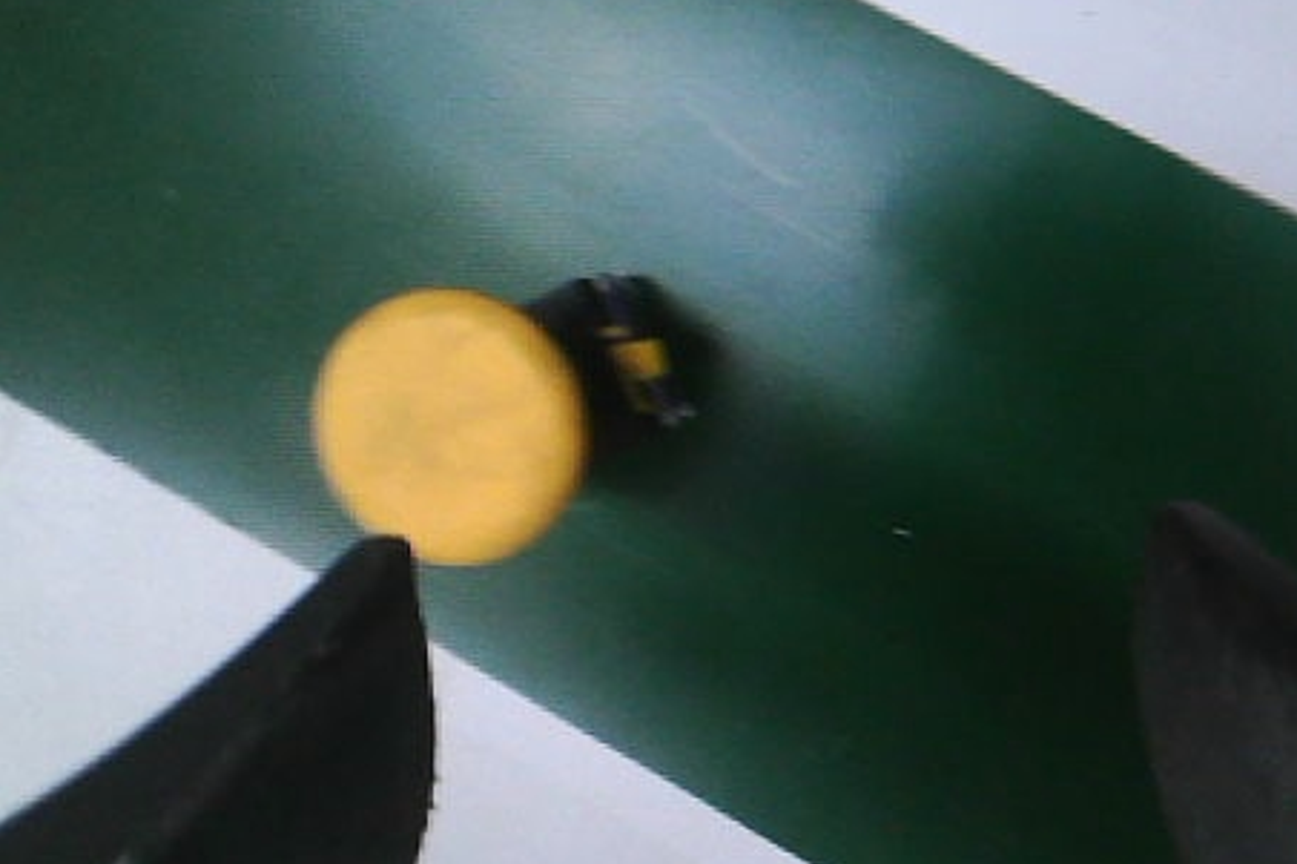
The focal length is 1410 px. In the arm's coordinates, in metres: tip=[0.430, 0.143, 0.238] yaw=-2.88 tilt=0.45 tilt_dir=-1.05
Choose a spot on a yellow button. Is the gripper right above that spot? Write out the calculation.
Yellow button: pixel (449, 417)
Spot straight below the gripper: (893, 476)
Offset right in the image ~ -0.057 m
Offset up in the image ~ 0.015 m
Image right, in the arm's axes = (cos(yaw), sin(yaw)) = (cos(-2.88), sin(-2.88)) = (-0.966, -0.259)
Image up, in the arm's axes = (-sin(yaw), cos(yaw)) = (0.259, -0.966)
Move = offset right * image right + offset up * image up = -0.057 * (-0.966, -0.259) + 0.015 * (0.259, -0.966) = (0.059, 0.000) m
Target = tip + move = (0.430, 0.143) + (0.059, 0.000) = (0.489, 0.143) m
Distance to move = sqrt(0.059**2 + 0.000**2) = 0.059 m
Lined up (within 0.02 m)? 0.059 >= 0.02, so no
